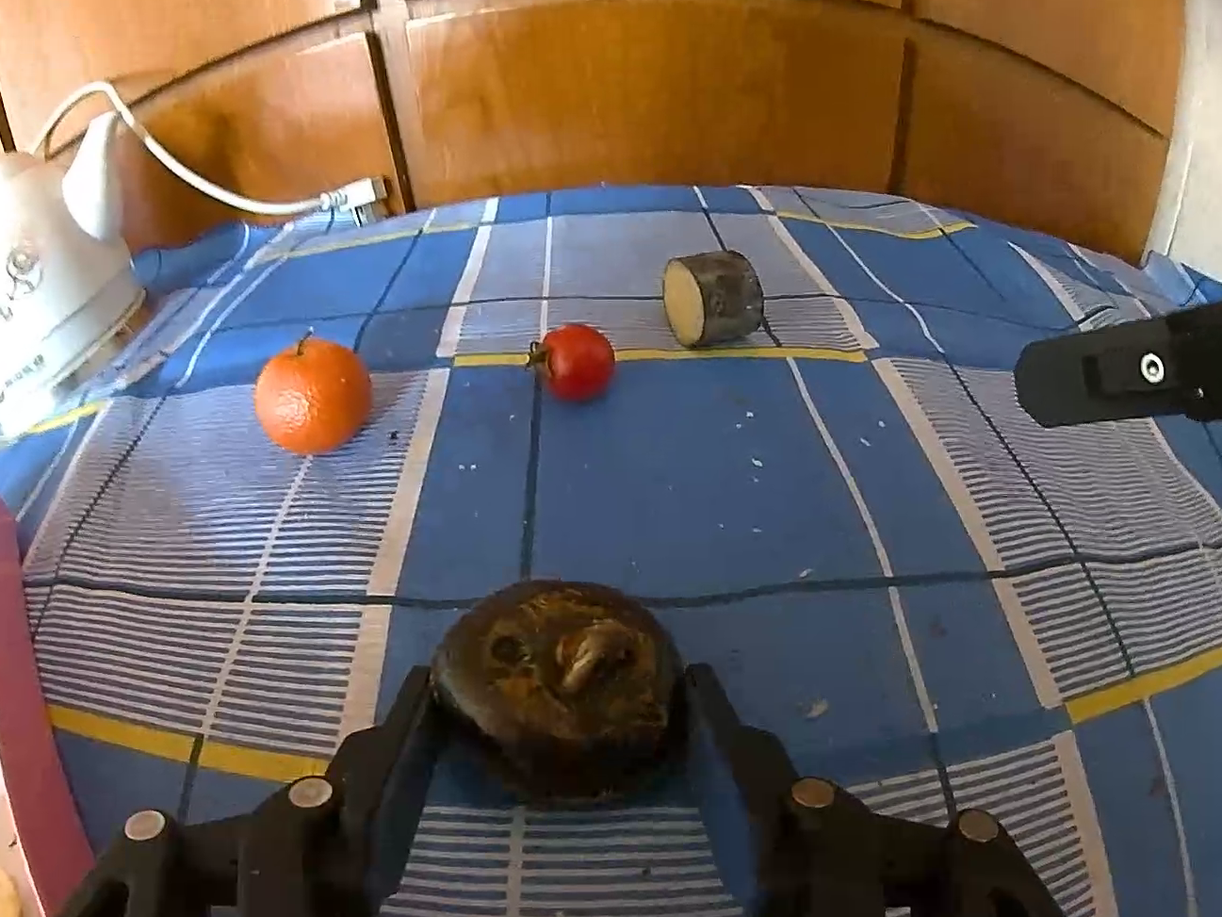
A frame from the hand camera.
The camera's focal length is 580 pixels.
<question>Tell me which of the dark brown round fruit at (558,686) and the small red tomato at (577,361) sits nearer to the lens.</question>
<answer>the dark brown round fruit</answer>
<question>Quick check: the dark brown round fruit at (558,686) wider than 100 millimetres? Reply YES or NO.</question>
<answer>NO</answer>
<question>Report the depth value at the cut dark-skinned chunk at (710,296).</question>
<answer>19.2 centimetres</answer>
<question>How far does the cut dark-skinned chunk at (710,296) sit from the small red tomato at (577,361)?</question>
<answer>5.8 centimetres</answer>
